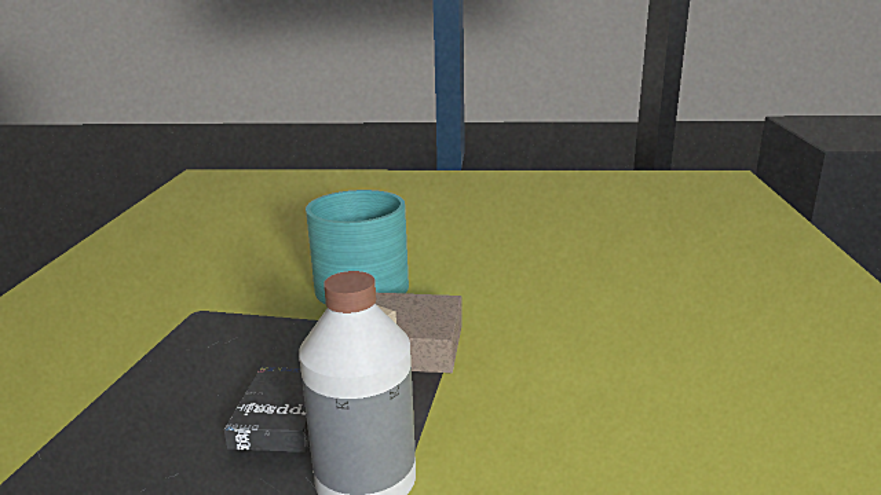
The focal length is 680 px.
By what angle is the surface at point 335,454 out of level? 90°
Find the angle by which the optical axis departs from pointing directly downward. 67°
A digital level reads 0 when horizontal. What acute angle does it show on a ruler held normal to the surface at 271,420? 90°
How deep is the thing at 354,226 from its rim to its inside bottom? 9 cm
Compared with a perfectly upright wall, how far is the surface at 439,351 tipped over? 0°
